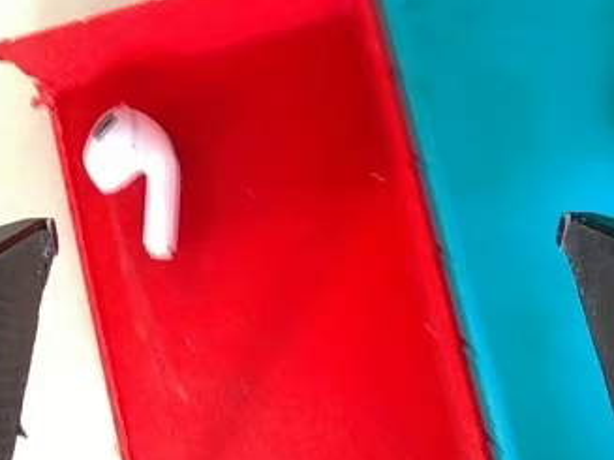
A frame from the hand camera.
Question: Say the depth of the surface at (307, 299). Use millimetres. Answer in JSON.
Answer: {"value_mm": 167}

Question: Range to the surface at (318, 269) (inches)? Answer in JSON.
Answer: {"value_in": 6.5}

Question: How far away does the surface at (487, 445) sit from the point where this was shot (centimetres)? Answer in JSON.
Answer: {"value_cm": 15.5}

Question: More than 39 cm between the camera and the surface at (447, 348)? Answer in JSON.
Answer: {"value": false}

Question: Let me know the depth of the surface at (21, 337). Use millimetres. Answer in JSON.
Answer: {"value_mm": 91}

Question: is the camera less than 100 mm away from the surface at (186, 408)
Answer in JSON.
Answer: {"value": false}

